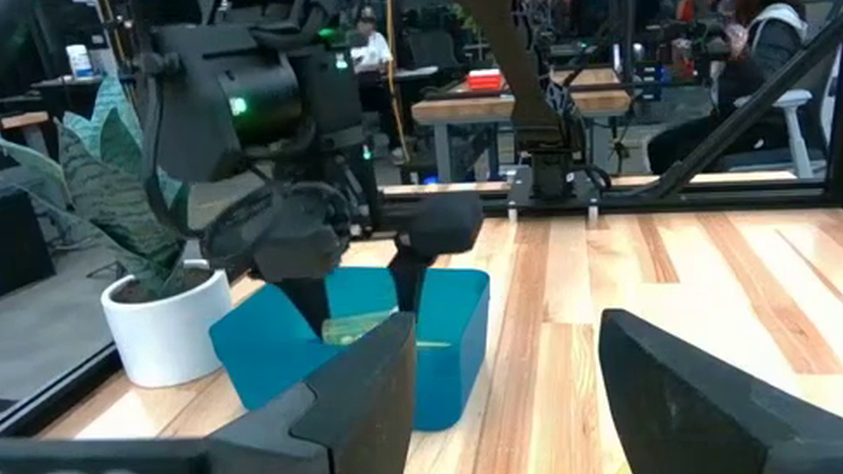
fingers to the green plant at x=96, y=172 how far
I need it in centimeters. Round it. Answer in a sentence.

Right now, the green plant at x=96, y=172 is 37 centimeters from the gripper tips.

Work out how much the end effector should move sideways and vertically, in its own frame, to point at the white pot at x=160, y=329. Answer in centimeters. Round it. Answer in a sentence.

The in-plane displacement from the gripper axis to the white pot at x=160, y=329 amounts to 25 centimeters to the left and 16 centimeters down.

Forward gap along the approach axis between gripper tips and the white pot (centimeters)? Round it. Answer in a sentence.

The remaining forward travel before the fingers are even with the white pot is 29 centimeters.

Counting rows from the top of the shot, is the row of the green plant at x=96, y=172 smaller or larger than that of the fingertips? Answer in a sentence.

The row number is smaller for the green plant at x=96, y=172.

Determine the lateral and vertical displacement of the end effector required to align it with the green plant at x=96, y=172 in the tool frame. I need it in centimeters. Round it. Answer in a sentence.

To line the gripper up with the green plant at x=96, y=172 in its own frame, it should move 25 centimeters to the left and 3 centimeters down.

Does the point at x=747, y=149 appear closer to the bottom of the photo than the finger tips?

No.

